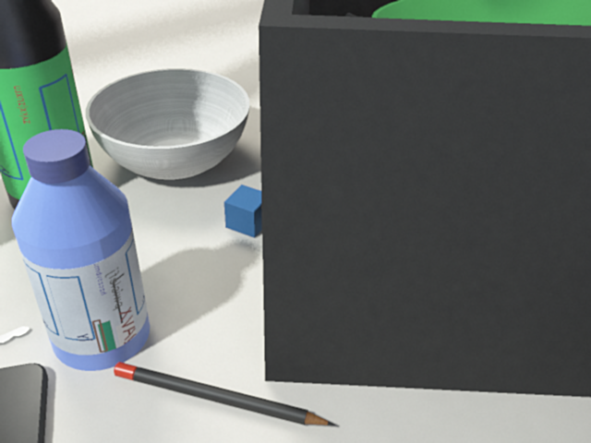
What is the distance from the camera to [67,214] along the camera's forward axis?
1.093 ft

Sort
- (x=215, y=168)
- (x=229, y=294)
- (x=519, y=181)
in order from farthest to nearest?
1. (x=215, y=168)
2. (x=229, y=294)
3. (x=519, y=181)

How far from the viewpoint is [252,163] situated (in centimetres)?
57.1

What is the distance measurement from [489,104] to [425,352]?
0.156m

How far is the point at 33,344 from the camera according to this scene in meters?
0.411

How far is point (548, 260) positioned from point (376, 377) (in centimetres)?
12.3

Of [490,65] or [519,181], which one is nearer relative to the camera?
[490,65]

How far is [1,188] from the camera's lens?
536 mm

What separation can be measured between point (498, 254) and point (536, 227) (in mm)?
23

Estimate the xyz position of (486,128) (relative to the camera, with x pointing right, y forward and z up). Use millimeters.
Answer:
(80, 278, 39)

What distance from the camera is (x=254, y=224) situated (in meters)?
0.485

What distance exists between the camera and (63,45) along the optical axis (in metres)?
0.454

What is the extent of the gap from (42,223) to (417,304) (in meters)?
0.197

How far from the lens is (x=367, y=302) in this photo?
1.136 ft

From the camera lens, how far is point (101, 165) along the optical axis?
56.4 centimetres

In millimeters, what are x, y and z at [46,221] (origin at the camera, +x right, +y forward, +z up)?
(-126, 333, 0)

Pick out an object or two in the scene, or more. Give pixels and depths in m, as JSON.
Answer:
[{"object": "bottle", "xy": [80, 255], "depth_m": 0.340}, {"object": "pen", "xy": [219, 395], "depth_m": 0.375}, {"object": "bowl", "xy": [168, 121], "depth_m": 0.599}, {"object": "cube", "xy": [244, 211], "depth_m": 0.482}]

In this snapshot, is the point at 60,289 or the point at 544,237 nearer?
the point at 544,237
